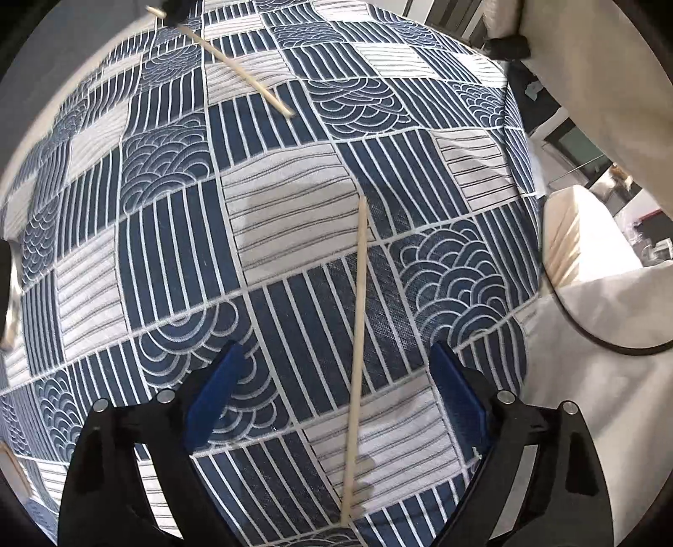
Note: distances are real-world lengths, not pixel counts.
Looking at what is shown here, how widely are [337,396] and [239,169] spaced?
135 mm

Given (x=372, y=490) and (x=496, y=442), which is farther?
(x=372, y=490)

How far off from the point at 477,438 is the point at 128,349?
165 mm

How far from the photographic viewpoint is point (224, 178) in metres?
0.133

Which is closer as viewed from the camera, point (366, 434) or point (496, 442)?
point (496, 442)

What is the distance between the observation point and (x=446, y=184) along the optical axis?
153 mm

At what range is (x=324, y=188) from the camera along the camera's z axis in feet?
0.457

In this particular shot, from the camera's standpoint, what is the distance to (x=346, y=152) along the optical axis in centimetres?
14.7

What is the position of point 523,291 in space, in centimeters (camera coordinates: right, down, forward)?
(13.1, 1.2, 14.5)

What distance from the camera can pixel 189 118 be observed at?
5.54 inches

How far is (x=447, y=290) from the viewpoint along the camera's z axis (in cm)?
13.6

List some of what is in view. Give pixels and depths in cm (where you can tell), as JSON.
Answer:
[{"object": "blue-and-white patterned tablecloth", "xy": [176, 235], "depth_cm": 12.2}, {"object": "wooden chopstick", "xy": [357, 336], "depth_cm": 12.4}, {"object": "black cable", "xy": [589, 336]}]

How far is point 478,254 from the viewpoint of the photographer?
14.5 cm

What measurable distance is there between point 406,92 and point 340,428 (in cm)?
24.4

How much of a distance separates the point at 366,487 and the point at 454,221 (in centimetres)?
16.5

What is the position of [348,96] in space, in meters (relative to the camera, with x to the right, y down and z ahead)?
(0.010, -0.135, 0.161)

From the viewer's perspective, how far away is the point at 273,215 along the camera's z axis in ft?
0.433
